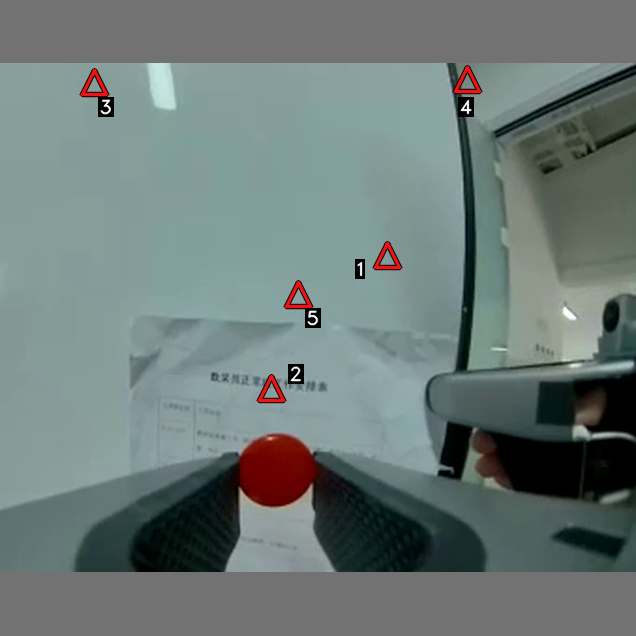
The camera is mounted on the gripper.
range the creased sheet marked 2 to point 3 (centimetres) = 30
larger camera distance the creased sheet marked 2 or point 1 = point 1
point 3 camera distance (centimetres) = 15
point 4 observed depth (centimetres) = 118
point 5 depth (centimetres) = 23
